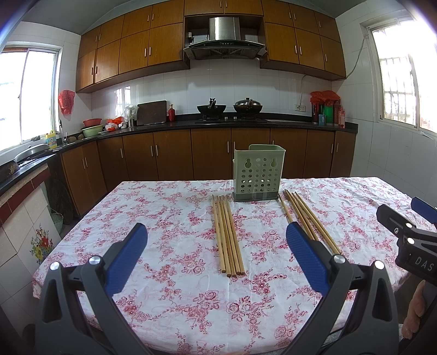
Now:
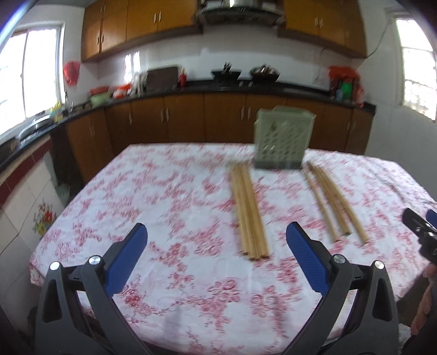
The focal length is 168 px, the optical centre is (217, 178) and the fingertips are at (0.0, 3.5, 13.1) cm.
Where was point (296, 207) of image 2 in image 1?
[270, 232]
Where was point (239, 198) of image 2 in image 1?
[220, 227]
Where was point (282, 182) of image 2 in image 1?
[258, 211]
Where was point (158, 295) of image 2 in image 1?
[152, 305]
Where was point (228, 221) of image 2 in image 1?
[209, 247]
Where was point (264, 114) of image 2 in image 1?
[240, 152]
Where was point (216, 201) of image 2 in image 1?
[199, 231]
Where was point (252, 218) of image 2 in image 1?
[230, 243]
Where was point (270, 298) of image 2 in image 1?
[245, 306]
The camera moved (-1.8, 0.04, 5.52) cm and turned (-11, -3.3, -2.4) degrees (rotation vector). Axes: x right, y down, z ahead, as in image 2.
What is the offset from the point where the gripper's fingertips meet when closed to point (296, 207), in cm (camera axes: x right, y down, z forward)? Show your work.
Same point in image 1: (270, 232)
Lens distortion: too large to triangulate
Depth by eye: about 27.9 cm
Right of the camera: about 14.3 cm
Down from the camera: about 5.4 cm
From the fingertips = (right, down, depth) - fingertips = (14.3, 5.4, 27.9) - (0.0, 3.5, 13.1) = (14.3, 1.9, 14.8) cm
Would the fingertips close on that exact spot? no
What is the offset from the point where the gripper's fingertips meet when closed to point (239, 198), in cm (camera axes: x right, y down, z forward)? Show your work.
Same point in image 1: (220, 227)
Lens distortion: too large to triangulate
Depth by eye: about 30.5 cm
Right of the camera = (x - centre x) * depth / focal length = (239 - 217) * 30.5 / 168 = 4.0 cm
Down from the camera = (y - centre y) * depth / focal length = (198 - 178) * 30.5 / 168 = 3.6 cm
From the fingertips = (right, down, depth) - fingertips = (4.0, 3.6, 30.5) - (0.0, 3.5, 13.1) = (4.0, 0.1, 17.4) cm
Would the fingertips close on that exact spot? no
